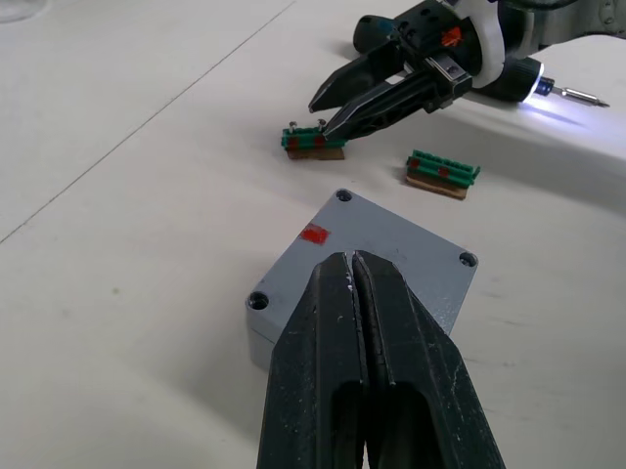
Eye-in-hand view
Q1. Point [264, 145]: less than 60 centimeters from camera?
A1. yes

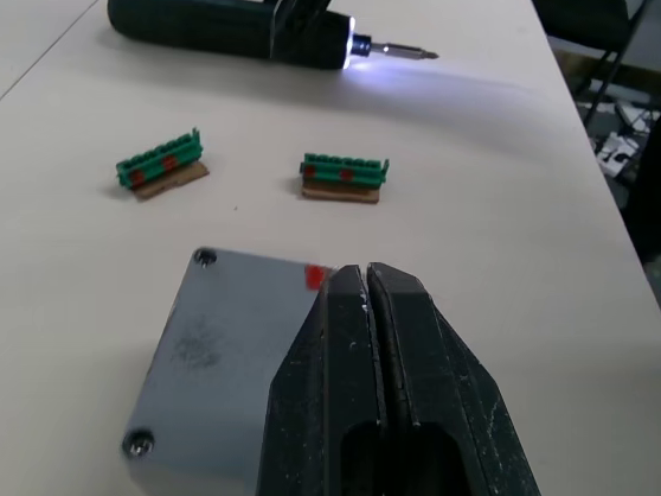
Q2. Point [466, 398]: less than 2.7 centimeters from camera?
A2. no

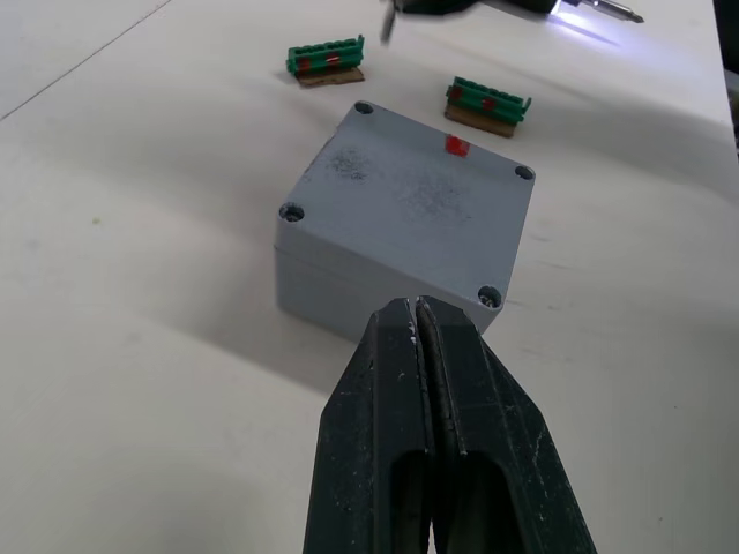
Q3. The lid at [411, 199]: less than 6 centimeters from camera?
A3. no

